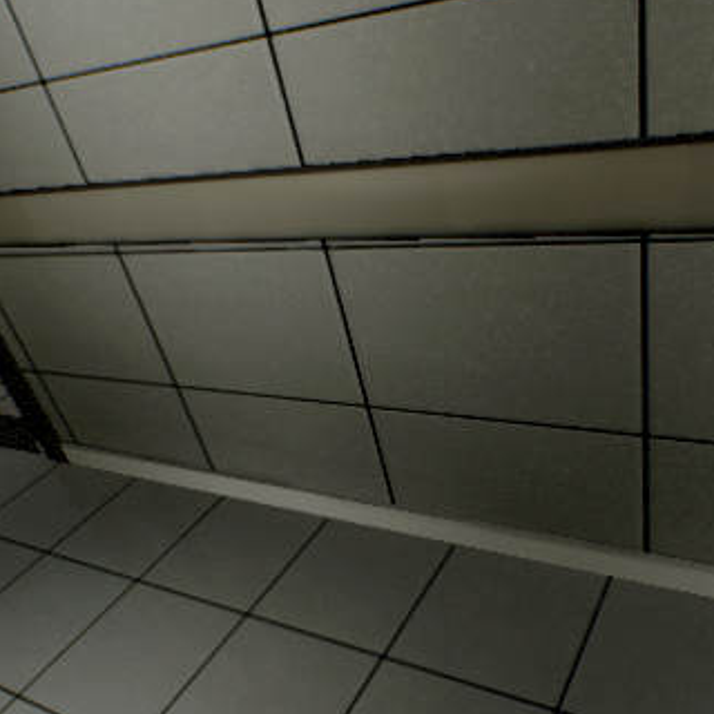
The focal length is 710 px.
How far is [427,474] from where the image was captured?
2.16 metres

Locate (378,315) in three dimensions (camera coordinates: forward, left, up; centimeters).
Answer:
(196, -6, 10)

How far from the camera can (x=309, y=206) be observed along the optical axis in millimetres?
1851

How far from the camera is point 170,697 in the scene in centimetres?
193

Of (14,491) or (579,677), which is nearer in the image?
(579,677)

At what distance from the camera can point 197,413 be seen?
2.63 metres

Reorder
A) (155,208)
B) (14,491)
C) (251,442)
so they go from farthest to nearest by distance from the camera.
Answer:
(14,491) > (251,442) > (155,208)

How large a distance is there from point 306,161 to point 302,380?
677mm

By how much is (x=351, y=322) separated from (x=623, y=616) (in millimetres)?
1099

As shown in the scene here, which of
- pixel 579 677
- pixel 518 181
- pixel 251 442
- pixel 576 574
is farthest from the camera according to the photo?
pixel 251 442

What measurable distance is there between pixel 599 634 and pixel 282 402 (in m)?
1.21

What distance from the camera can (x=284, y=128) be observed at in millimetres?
1841

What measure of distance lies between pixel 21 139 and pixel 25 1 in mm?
422

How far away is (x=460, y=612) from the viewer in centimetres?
196

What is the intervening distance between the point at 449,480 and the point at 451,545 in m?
0.25

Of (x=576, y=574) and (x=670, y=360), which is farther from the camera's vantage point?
(x=576, y=574)

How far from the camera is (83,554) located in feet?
8.70

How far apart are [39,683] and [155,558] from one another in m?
0.55

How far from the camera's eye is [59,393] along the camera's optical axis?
307 centimetres

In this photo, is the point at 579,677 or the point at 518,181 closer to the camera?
the point at 518,181

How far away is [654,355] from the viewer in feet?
5.22

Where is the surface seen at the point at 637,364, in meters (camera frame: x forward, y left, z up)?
(1.62, -0.65, -0.03)

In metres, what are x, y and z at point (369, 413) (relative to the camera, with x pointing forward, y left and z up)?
(2.17, -0.04, -0.19)
